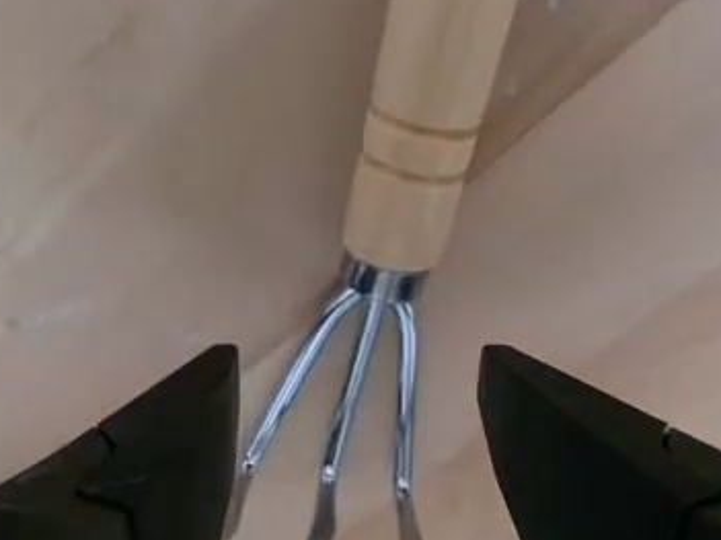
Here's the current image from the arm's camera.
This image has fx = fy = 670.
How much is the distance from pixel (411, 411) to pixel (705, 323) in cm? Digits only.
6.7

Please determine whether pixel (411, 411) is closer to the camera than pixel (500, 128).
No.

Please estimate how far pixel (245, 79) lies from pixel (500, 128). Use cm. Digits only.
4.8

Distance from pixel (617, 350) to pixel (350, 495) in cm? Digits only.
7.3

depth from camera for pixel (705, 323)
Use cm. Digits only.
15.3

